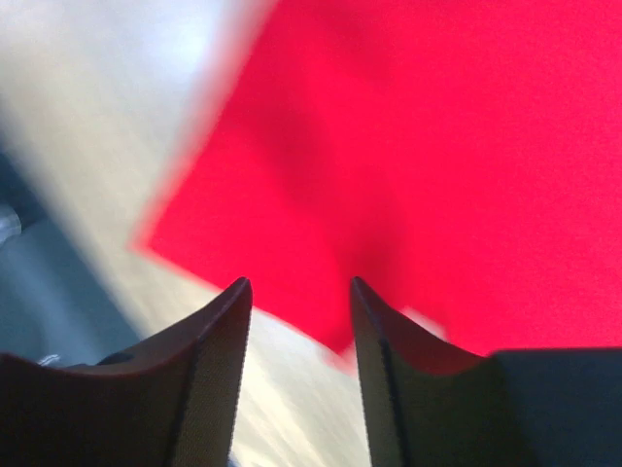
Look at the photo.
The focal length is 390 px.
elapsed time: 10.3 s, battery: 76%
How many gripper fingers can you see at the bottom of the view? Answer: You can see two gripper fingers.
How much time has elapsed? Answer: 10.3 seconds
Depth estimate for the red cloth seen at <437, 126>, please. Measure in mm. Answer: 192
How far into the scene is the spot at <320, 304>, counting from the camera in mm? Answer: 231
depth of the spot at <596, 171>
Measure in mm. Answer: 191
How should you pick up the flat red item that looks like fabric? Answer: Pinch an edge or corner and lift gently.
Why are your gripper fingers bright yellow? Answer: They aren't yellow; they're black.
